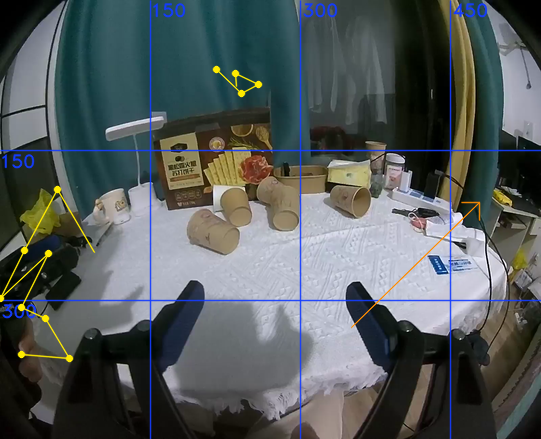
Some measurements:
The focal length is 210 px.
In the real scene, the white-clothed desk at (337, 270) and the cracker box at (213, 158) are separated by 0.411 m, point to point.
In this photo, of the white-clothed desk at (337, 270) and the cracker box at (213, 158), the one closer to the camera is the white-clothed desk.
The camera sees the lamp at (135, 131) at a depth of 0.384 m.
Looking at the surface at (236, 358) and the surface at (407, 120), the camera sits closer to the surface at (236, 358).
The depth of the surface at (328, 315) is 0.246 m.
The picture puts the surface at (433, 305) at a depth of 0.222 m.
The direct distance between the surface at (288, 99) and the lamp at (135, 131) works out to 0.429 m.
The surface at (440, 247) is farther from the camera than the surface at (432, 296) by 0.090 m.
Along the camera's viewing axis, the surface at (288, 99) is 0.522 m out.
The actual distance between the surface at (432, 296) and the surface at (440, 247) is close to 0.148 m.
